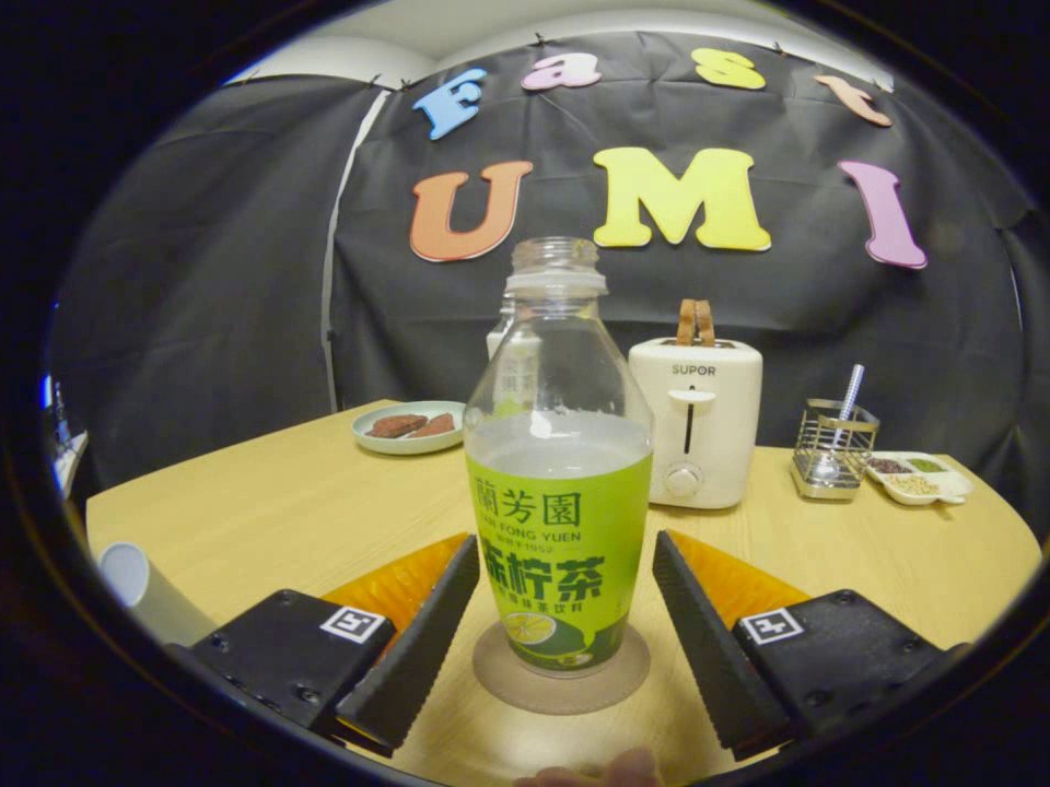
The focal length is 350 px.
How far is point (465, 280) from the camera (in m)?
0.67
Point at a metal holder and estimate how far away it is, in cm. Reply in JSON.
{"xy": [837, 433], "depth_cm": 30.9}
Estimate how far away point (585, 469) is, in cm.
10.7
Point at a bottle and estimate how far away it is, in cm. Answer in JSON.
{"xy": [559, 441], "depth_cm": 10.8}
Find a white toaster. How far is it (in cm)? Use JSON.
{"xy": [700, 380], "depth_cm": 29.3}
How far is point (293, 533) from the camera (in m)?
0.24
